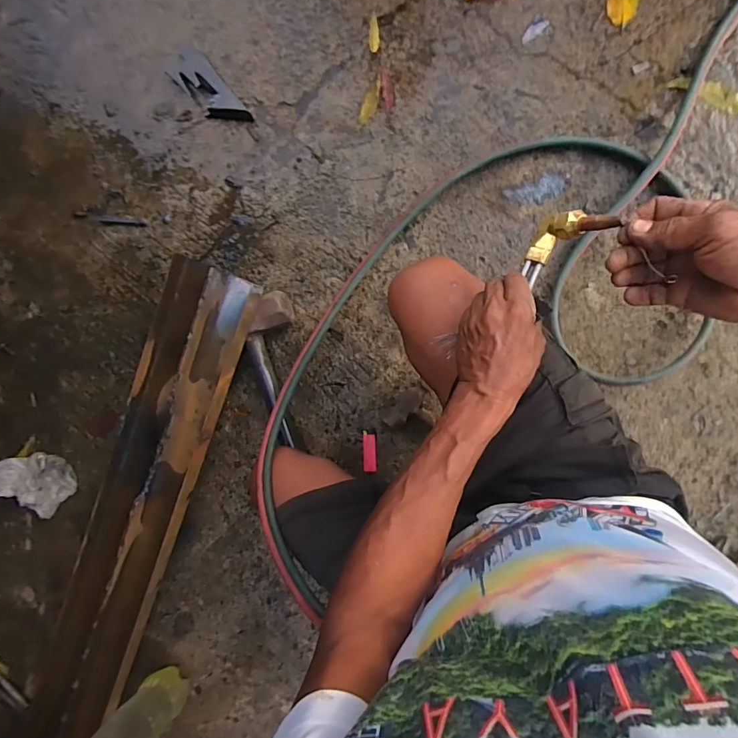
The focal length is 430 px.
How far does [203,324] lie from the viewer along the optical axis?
71.6 cm

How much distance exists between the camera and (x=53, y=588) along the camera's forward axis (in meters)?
0.816

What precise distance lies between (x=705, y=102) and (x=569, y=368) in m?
0.526

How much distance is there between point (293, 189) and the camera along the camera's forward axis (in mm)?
780

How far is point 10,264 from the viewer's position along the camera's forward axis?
836mm

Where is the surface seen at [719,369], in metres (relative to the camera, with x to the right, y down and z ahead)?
(0.556, 0.003, 0.662)

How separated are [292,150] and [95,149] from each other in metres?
0.374

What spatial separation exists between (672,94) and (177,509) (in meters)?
1.029

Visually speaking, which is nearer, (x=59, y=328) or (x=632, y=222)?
(x=632, y=222)

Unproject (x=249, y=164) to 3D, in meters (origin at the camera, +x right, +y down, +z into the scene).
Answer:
(-0.210, -0.358, 0.793)

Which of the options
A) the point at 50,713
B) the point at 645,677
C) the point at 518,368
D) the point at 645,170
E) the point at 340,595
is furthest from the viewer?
the point at 50,713

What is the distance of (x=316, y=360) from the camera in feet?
2.510

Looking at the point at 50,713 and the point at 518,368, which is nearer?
the point at 518,368

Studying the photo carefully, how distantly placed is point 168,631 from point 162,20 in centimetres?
111.7

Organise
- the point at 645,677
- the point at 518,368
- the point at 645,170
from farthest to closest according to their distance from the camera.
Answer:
the point at 645,170, the point at 518,368, the point at 645,677

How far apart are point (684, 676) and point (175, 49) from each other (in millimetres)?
1047

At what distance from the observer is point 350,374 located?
75.6 cm

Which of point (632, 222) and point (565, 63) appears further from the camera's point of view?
point (565, 63)

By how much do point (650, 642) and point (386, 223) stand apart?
2.233 feet

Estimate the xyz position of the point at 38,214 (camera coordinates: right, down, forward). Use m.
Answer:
(-0.608, -0.280, 0.830)

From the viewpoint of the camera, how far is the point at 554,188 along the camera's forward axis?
70.5 cm

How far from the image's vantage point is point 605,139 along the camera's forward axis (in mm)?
677

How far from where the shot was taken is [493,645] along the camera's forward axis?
0.840 ft
